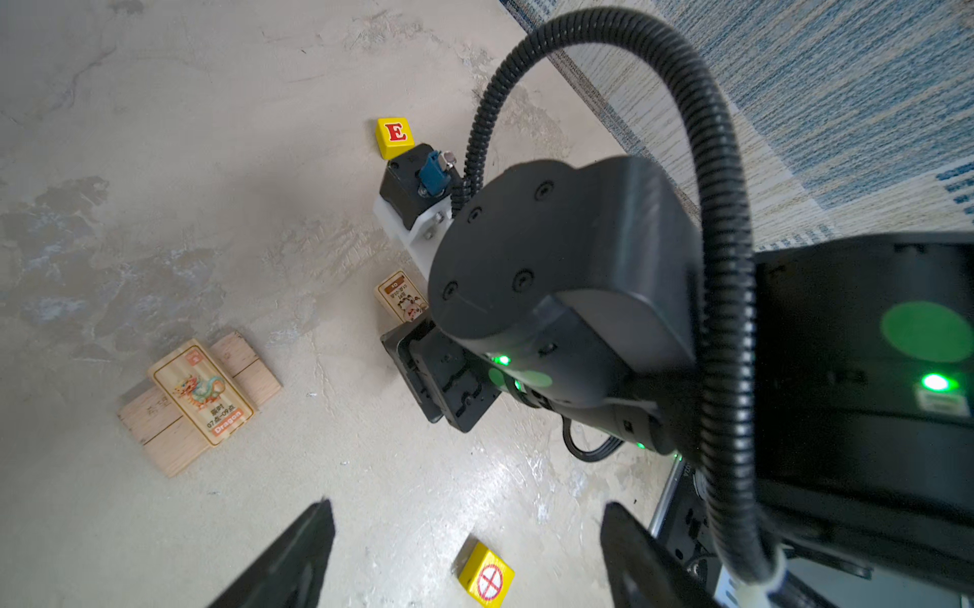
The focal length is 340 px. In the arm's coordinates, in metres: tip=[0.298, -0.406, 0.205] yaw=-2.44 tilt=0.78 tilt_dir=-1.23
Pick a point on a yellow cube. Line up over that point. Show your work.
Yellow cube: at (485, 577)
Where the gripper would land: (382, 423)
Gap right in the image: about 0.077 m
Gap up in the image: about -0.101 m
Image right, in the arm's axes = (cos(yaw), sin(yaw)) = (cos(-2.44), sin(-2.44)) = (-0.764, -0.645)
Image up, in the arm's axes = (-sin(yaw), cos(yaw)) = (0.645, -0.764)
Move = gap right * image right + gap up * image up = 0.077 * (-0.764, -0.645) + (-0.101) * (0.645, -0.764) = (-0.124, 0.027) m
Target = tip + move = (0.298, -0.406) + (-0.124, 0.027) = (0.174, -0.379) m
Distance to move = sqrt((-0.124)^2 + 0.027^2) = 0.127 m
Lined up to begin with (within 0.02 m)? 0.127 >= 0.02, so no
